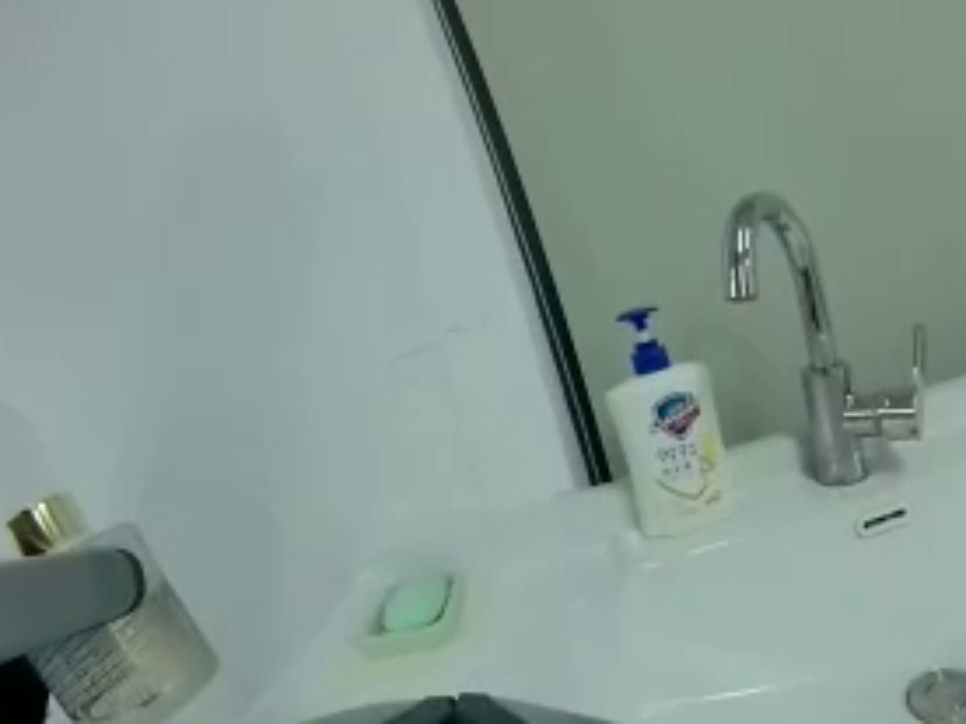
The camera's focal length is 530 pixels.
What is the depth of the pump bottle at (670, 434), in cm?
46.5
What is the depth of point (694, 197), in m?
0.59
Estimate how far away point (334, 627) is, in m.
0.49
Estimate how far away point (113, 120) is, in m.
0.59
